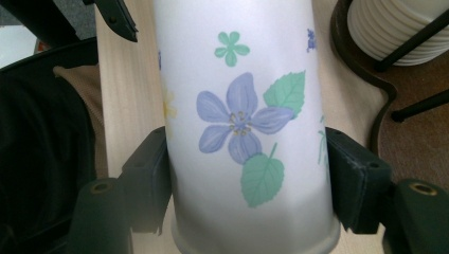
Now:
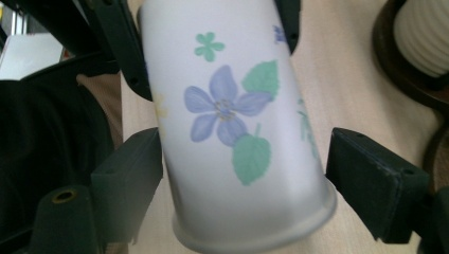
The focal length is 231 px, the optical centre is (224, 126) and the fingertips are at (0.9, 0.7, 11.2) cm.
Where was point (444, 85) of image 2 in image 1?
[387, 67]
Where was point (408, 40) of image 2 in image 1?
[358, 28]
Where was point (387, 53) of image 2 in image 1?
[342, 40]
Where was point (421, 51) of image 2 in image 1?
[368, 37]
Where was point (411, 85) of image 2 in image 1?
[361, 67]
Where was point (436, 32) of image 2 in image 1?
[378, 21]
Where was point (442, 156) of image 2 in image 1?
[384, 127]
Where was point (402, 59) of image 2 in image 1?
[354, 45]
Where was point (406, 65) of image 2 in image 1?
[357, 49]
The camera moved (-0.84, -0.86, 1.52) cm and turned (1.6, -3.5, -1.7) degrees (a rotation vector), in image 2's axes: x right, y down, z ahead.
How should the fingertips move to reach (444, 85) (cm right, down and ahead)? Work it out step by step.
Match in image 1: (387, 67)
Lens distortion: small
With the camera's turn undone = (387, 67) rotated by (-1.6, 3.5, 1.7) degrees = (410, 76)
Shift in x = 410 - 444 = -34 px
Pixels from centre = 410 - 224 = 186 px
Depth = (focal length * move right - pixels from centre * move ahead) / shift = (231 * (-0.84) - 186 * 1.52) / (-34) = (-194.04 - 282.72) / (-34) = -476.76 / (-34) = 14.0 cm
Right of the camera: about 13.5 cm
Down from the camera: about -2.5 cm
From the fingertips = (right, down, depth) - fingertips = (13.5, -2.5, 14.0) - (0.9, 0.7, 11.2) = (12.6, -3.2, 2.8) cm
Between the fingers? no
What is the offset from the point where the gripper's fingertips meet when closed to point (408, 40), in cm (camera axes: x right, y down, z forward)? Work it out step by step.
Match in image 1: (358, 28)
Lens distortion: small
With the camera's turn undone = (358, 28) rotated by (-1.6, 3.5, 1.7) degrees = (379, 36)
Shift in x = 379 - 408 = -29 px
Pixels from centre = 379 - 224 = 155 px
Depth = (focal length * move right - pixels from centre * move ahead) / shift = (231 * (-0.84) - 155 * 1.52) / (-29) = (-194.04 - 235.6) / (-29) = -429.64 / (-29) = 14.8 cm
Right of the camera = (x - centre x) * depth / focal length = (408 - 224) * 14.8 / 231 = 11.8 cm
Down from the camera = (y - centre y) * depth / focal length = (40 - 126) * 14.8 / 231 = -5.5 cm
From the fingertips = (right, down, depth) - fingertips = (11.8, -5.5, 14.8) - (0.9, 0.7, 11.2) = (10.9, -6.2, 3.6) cm
Between the fingers? no
